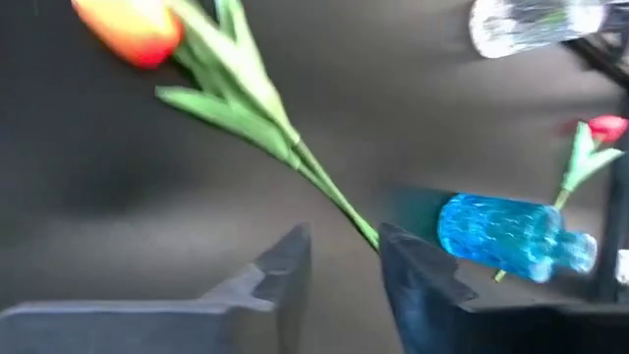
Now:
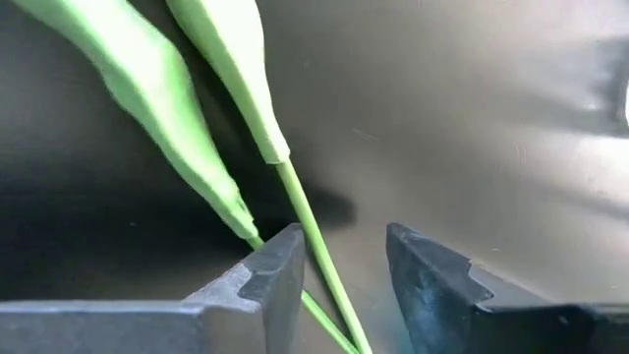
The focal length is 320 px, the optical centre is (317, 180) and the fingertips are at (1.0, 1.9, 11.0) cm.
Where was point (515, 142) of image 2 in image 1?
[437, 82]
